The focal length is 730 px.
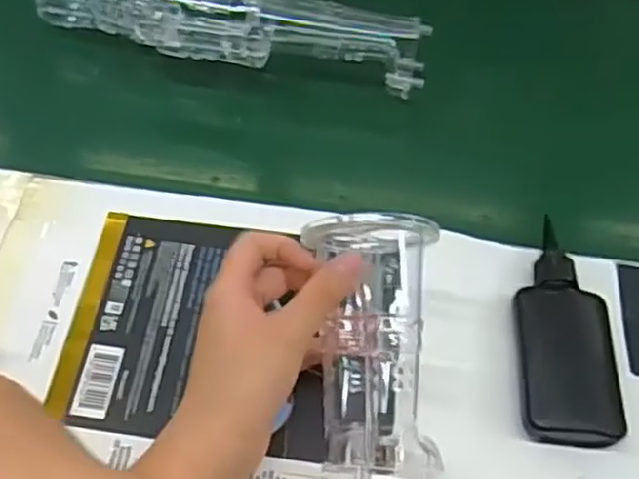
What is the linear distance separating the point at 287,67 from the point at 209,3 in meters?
0.081

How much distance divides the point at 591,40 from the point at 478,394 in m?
0.469

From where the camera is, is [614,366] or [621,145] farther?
[621,145]

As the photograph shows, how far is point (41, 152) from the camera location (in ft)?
2.538

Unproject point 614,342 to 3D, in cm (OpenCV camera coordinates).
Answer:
(17.7, 6.2, 44.9)

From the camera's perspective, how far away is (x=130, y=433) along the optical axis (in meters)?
0.402

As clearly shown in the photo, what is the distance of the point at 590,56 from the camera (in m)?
0.752

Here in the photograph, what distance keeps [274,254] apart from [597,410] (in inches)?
7.91

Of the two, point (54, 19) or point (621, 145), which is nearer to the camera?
point (54, 19)

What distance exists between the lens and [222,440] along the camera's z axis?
1.096ft

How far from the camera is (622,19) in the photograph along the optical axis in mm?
721

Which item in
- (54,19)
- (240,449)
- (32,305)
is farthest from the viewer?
(54,19)

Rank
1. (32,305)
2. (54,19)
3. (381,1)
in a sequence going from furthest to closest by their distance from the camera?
(381,1) > (54,19) > (32,305)

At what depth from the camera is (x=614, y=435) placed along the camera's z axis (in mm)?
413

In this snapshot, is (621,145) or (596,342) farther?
(621,145)

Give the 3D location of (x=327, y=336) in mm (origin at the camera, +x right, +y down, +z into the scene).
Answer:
(4, 49, 378)

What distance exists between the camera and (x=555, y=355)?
1.431 feet

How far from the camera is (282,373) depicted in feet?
1.152

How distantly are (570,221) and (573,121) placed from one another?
10.9 centimetres

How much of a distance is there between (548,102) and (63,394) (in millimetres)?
596

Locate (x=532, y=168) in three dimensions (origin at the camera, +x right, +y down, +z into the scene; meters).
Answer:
(0.237, -0.080, 0.823)

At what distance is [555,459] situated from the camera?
412 millimetres

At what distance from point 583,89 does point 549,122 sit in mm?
50
